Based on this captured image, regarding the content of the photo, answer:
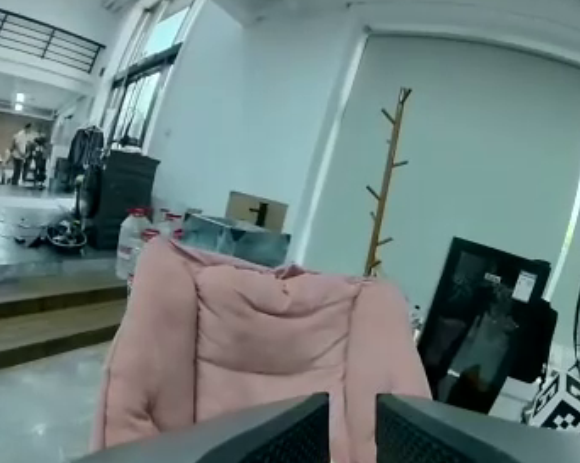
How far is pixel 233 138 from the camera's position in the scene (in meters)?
2.169

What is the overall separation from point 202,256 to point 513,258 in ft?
3.146

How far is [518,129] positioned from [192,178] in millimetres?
2609

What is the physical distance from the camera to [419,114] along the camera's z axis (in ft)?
5.090

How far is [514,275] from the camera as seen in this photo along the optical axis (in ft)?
2.169

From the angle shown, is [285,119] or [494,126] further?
[285,119]

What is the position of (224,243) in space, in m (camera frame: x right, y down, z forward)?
(-0.355, 0.060, 1.410)

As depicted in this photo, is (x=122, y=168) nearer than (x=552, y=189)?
No

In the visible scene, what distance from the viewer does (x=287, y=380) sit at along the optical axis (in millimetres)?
516

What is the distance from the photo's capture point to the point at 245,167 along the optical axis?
206.6 centimetres

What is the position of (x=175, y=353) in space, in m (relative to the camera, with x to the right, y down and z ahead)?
(-0.209, 0.206, 0.414)

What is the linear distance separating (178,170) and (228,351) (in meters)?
2.436

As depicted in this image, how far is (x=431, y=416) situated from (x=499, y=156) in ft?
5.936

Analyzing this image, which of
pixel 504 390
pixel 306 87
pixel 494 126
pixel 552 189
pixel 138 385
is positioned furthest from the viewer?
pixel 306 87

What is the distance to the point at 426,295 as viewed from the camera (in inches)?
56.59

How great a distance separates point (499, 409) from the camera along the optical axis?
3.084ft

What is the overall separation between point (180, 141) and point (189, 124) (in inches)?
7.41

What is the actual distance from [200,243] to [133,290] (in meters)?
1.129

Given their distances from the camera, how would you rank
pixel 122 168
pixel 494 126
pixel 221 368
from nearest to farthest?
pixel 221 368 < pixel 494 126 < pixel 122 168

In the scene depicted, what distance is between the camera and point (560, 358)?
915 mm

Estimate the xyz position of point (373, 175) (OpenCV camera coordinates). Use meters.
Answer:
(0.562, -0.398, 1.695)

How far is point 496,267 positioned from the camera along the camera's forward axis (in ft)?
2.297

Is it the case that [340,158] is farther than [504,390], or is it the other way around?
[340,158]
